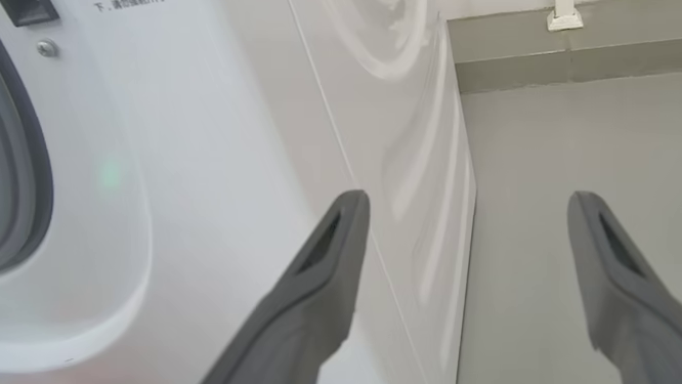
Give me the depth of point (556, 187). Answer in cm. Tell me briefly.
About 71.5 cm from the camera.

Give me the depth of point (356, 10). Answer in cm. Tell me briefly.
About 31.4 cm from the camera.

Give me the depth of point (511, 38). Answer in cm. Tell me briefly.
About 102.7 cm from the camera.

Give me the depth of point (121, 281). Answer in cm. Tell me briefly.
About 33.6 cm from the camera.

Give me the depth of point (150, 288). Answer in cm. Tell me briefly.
About 30.9 cm from the camera.

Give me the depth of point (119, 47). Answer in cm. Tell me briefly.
About 21.1 cm from the camera.

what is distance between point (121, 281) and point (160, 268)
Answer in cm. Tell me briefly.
Best guess: 5.6 cm.

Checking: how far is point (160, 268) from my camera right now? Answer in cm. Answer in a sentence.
The camera is 29.4 cm from point (160, 268).

